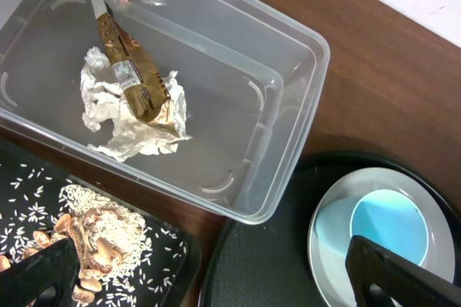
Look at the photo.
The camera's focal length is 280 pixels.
How far ahead of the fingertips is the white tissue, measured along the gripper's pointing direction? Give it in inches. Just the number.
6.8
Report the distance the blue cup lies ahead of the fingertips along the gripper's heading. Give it in inches. Just the number.
6.2
how far is the blue cup off the gripper centerline, left or right? Give it in inches. Just the number. Count left as positive.
-6.7
What lateral offset separates the shallow black tray seen at (259, 276) from the gripper's fingertips? Give it in inches. Just the number. Positive means left.
-1.9
